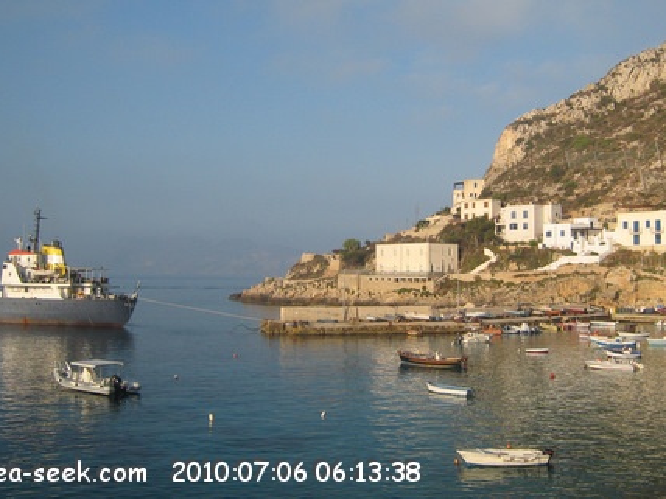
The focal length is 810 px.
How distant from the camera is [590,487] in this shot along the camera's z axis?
2396cm

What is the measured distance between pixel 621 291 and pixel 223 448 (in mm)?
56636

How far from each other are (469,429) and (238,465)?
937cm

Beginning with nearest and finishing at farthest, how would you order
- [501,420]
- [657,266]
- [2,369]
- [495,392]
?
1. [501,420]
2. [495,392]
3. [2,369]
4. [657,266]

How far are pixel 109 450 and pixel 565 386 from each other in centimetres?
2267

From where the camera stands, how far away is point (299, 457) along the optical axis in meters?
27.8

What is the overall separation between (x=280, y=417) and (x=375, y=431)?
4.61 meters

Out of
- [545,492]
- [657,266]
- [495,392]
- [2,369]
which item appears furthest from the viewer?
[657,266]

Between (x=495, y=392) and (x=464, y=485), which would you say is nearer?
(x=464, y=485)

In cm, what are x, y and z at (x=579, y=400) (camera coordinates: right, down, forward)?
(1142, 700, 3676)

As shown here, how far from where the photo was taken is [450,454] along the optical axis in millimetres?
27714

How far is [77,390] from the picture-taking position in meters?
39.6

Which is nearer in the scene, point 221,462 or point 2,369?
point 221,462

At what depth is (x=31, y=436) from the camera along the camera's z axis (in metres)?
31.2

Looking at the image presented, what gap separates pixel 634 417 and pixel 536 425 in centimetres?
460

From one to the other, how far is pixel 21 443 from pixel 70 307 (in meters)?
42.0

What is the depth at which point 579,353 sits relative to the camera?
52692 millimetres

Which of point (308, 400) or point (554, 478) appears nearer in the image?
point (554, 478)

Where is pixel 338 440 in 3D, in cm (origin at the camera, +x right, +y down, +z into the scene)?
(21, 709, 3000)

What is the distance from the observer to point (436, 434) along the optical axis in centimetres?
3054

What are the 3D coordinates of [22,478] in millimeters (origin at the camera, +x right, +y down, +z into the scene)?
(-9668, 7150, 26044)

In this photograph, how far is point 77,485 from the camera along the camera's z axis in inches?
997

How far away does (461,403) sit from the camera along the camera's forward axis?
36420 mm
